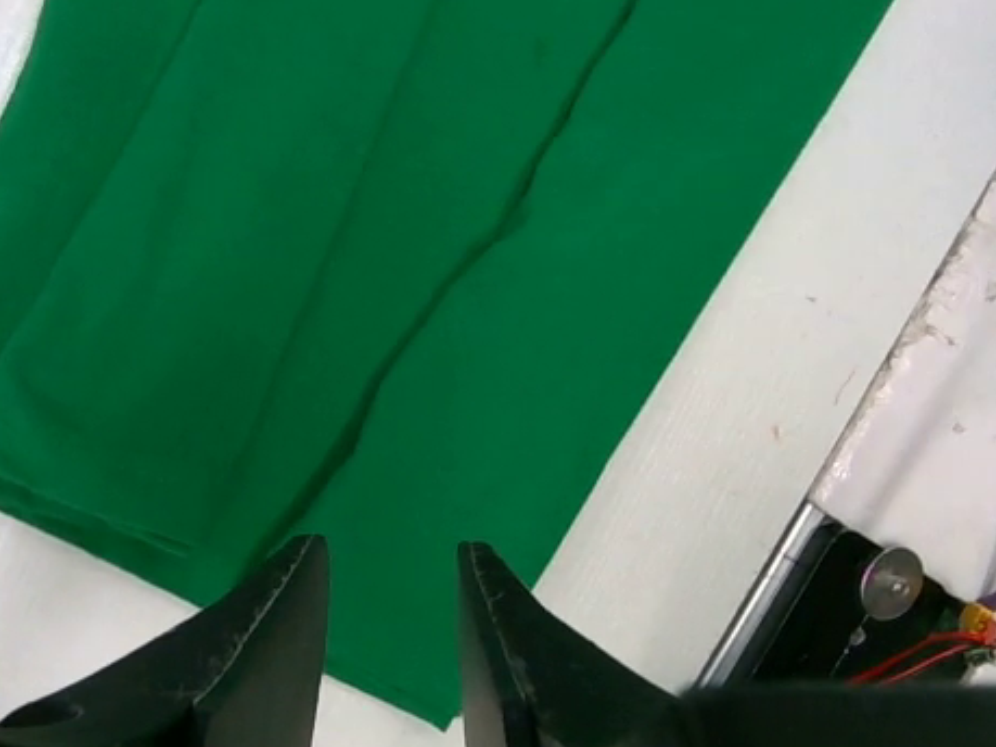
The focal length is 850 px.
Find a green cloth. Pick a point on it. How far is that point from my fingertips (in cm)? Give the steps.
Where the fingertips would meet: at (391, 560), depth ~ 14.9 cm
Green cloth: at (352, 226), depth ~ 24.4 cm
Forward = object depth - fingertip depth = 24.4 - 14.9 = 9.5 cm
Right of the fingertips ~ -1.5 cm
Down from the fingertips ~ -8.5 cm
Straight-line distance = sqrt(forward**2 + right**2 + down**2) = sqrt(9.5**2 + (-1.5)**2 + (-8.5)**2) = 12.8 cm
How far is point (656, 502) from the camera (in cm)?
29.5
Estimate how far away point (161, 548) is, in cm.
24.8
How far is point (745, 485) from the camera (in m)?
0.30
